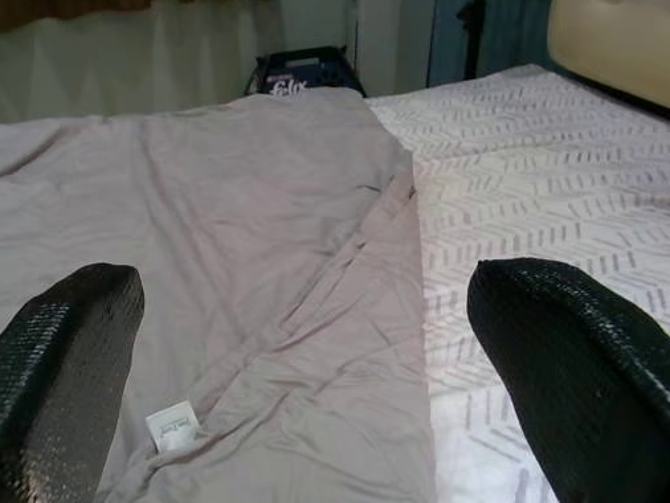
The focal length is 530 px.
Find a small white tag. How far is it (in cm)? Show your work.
Pixel: (172, 426)
Endpoints: (152, 437), (197, 419)
Span in pixels = sqrt((197 - 152)**2 + (437 - 419)**2) = 48 px
Physical span ~ 3.6 cm
Depth = focal length * physical span / span in pixels = 530 * 3.6 / 48 = 39.8 cm
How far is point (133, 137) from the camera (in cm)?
97.9
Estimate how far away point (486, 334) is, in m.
0.10
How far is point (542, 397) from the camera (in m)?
0.08
